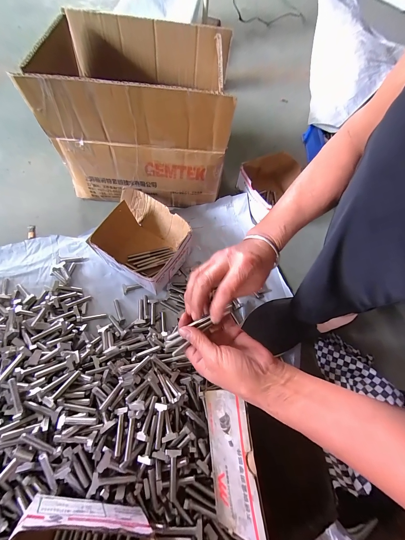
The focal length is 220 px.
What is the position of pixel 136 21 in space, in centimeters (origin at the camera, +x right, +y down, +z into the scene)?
(-12.7, -46.9, 40.2)

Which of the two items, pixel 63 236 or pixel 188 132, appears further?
pixel 63 236

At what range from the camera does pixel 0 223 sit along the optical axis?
0.495 meters

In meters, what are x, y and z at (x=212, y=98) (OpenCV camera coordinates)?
(0.014, -0.256, 0.325)

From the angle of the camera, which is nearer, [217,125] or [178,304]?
[217,125]

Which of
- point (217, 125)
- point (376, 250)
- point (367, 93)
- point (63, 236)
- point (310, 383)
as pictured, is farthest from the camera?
point (367, 93)

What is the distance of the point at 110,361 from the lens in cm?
35.6

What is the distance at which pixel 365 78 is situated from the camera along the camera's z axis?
0.590 metres

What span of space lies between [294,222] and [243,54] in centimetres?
103.6

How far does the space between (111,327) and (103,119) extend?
0.374 m

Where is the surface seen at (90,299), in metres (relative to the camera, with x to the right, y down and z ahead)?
(-0.231, 0.060, 0.448)

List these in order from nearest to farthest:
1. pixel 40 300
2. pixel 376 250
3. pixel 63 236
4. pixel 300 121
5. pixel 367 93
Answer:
pixel 376 250 → pixel 40 300 → pixel 63 236 → pixel 367 93 → pixel 300 121

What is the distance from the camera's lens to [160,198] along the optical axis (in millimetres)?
531

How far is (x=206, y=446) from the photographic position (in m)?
0.329

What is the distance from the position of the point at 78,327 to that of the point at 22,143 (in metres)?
0.553

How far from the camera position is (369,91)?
1.900ft

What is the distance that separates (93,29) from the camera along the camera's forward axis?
1.397 ft

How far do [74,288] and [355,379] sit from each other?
0.544m

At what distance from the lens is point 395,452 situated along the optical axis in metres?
0.174

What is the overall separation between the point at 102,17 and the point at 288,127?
1.986 ft

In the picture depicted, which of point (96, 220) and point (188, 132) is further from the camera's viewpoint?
point (96, 220)

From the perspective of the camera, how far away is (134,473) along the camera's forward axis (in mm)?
293

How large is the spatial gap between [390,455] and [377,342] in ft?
1.230
